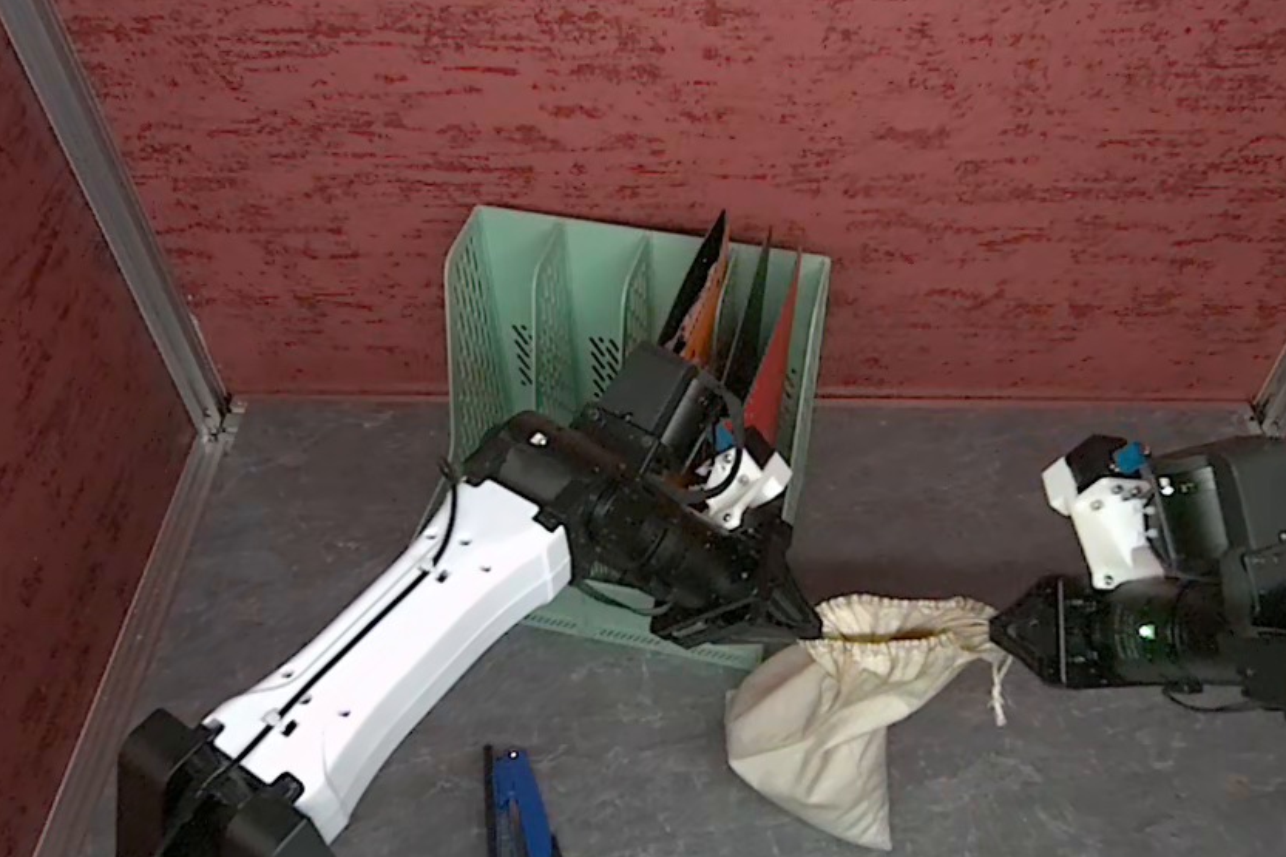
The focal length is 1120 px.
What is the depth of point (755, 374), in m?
0.82
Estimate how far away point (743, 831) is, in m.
0.93
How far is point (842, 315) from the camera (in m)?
1.18
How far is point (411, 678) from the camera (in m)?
0.50
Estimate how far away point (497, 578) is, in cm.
53.0
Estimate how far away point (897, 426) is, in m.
1.23
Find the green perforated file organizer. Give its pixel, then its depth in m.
(513, 326), 1.107 m
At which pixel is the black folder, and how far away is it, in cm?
(669, 338), 84.9 cm
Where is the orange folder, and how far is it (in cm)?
(700, 331), 85.0 cm
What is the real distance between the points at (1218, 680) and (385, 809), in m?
0.66
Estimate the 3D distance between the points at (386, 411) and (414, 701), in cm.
77.5
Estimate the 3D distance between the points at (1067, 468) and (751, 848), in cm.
43.0
